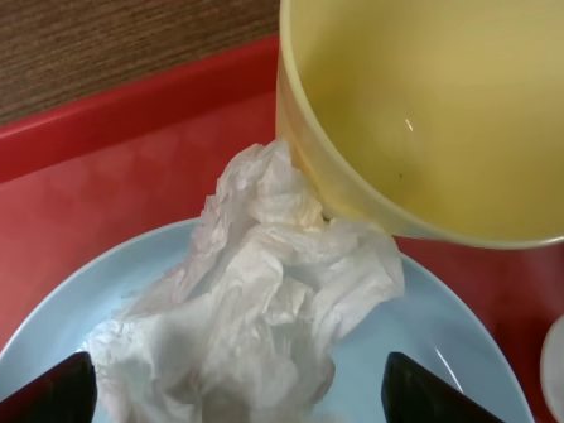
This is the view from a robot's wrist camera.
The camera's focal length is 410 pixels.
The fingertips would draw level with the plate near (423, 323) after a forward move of 4 centimetres.
